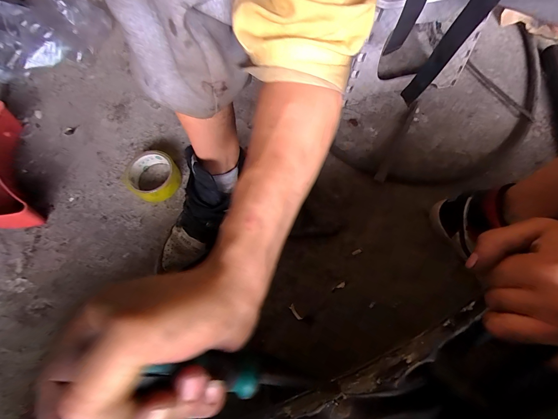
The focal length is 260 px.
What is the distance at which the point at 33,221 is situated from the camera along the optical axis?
1.572 ft

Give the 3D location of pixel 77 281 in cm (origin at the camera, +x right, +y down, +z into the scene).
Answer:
(-35.7, 12.8, 46.5)

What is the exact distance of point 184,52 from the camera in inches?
9.56

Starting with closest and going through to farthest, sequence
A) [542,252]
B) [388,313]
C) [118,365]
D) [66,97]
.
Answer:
[118,365]
[542,252]
[388,313]
[66,97]

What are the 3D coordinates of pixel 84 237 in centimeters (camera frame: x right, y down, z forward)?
(-37.0, 5.3, 49.8)

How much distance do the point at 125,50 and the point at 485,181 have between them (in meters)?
0.890

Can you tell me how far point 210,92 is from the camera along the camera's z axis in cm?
28.9

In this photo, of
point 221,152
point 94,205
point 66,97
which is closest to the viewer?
point 221,152

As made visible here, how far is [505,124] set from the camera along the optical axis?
0.611 m

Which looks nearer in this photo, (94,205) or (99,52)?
(94,205)

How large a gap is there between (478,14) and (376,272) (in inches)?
16.38

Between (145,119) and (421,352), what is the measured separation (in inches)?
25.66

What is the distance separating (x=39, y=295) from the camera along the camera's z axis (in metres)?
0.456

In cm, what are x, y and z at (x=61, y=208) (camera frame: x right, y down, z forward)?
(-42.5, -0.3, 51.2)

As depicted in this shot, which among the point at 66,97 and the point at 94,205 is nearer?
the point at 94,205

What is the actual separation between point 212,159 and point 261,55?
0.190 metres

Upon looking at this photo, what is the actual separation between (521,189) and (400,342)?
0.307 meters

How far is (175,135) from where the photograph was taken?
0.582 m

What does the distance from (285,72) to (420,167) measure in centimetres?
46.1

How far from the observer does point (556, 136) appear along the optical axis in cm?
59.4

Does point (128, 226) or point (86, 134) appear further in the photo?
point (86, 134)

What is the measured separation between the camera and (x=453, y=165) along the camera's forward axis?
569mm

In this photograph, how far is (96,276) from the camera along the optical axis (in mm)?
471
